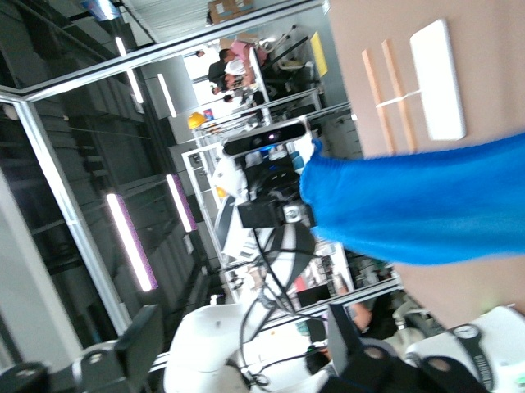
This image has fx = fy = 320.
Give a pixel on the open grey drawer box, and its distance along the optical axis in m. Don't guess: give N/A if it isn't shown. N/A
Report the horizontal and vertical correction that brings the gripper in line with the towel located at (x=426, y=205). Don't guess: give N/A if it isn't shown. 0.141 meters to the right, then 0.043 meters up.
